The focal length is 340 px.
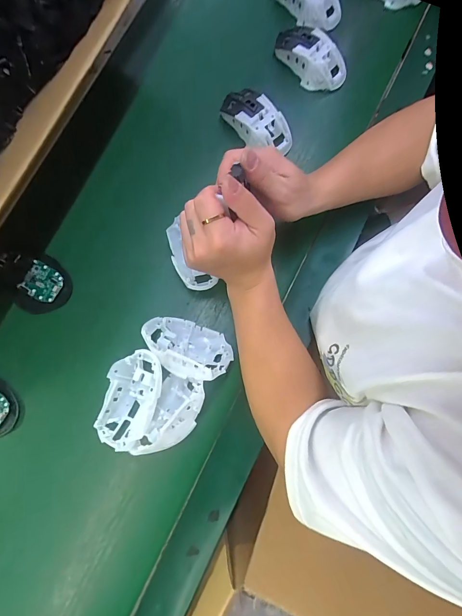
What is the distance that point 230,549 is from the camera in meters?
0.416

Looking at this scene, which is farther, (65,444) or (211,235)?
(65,444)

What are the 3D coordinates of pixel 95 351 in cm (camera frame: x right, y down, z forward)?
(-17.8, 5.6, 44.3)

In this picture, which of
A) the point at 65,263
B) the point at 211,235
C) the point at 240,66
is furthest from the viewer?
the point at 240,66

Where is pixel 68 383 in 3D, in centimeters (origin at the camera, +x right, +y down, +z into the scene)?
(-21.2, 9.9, 44.0)

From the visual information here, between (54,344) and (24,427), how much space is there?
109 mm

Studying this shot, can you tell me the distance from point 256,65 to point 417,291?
523mm

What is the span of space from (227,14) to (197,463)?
68.4 cm

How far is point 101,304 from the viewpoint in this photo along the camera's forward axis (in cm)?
45.2

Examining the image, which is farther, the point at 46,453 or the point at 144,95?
the point at 144,95

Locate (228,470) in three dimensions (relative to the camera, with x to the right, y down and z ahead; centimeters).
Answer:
(-0.3, 20.4, 42.3)

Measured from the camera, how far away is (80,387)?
17.34 inches

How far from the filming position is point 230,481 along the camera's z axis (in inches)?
16.52

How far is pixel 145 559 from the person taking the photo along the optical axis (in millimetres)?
407

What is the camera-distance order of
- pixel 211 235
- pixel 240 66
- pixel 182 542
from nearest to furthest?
pixel 211 235
pixel 182 542
pixel 240 66

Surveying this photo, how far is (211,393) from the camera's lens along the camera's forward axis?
433mm

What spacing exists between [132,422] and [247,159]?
1.072ft

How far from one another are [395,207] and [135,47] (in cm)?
48.4

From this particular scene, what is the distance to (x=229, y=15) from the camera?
1.802 ft

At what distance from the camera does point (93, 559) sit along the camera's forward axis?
1.343ft

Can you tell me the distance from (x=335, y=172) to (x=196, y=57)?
0.327 meters

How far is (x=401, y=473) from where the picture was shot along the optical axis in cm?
19.9
